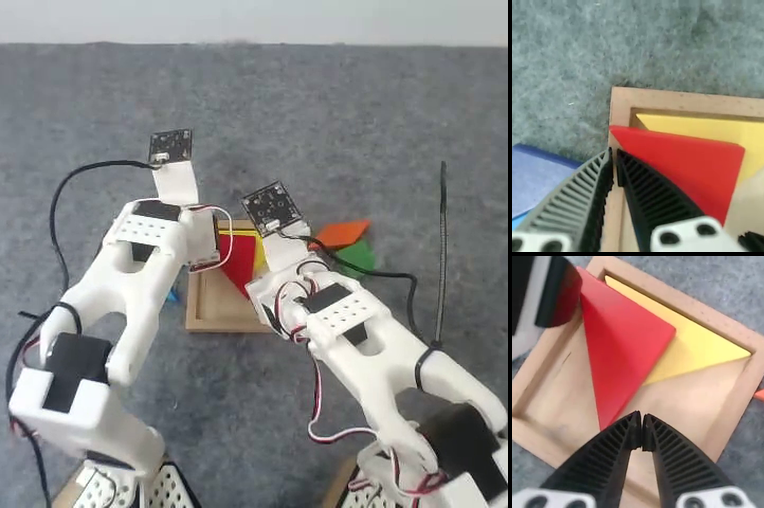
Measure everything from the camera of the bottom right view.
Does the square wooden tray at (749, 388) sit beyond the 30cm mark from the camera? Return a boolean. False
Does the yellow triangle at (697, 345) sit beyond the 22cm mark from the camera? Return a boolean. False
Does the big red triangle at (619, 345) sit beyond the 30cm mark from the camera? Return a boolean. False
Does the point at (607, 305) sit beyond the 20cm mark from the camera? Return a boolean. False
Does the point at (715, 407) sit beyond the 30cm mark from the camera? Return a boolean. False
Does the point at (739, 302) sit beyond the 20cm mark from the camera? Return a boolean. False
